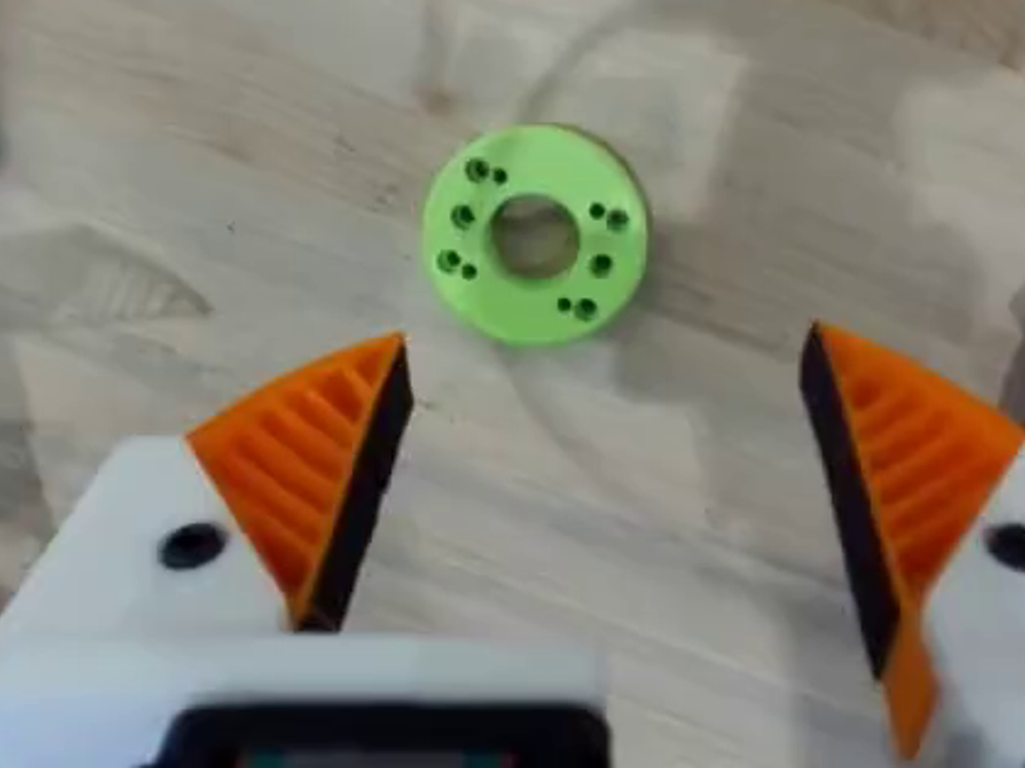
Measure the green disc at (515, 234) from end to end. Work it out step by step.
True size: about 8.7 cm
Opposite edges: (424, 234), (647, 234)
Size in the image = 647 - 424 = 223 px
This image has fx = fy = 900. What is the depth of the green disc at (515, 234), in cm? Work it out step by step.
Depth = focal length * true size / size in the image = 900 * 8.7 / 223 = 35.1 cm
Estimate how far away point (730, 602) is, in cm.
40.5
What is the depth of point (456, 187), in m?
0.34
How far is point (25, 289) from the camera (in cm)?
39.5
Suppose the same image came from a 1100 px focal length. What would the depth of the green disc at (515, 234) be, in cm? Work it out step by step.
Depth = focal length * true size / size in the image = 1100 * 8.7 / 223 = 42.9 cm
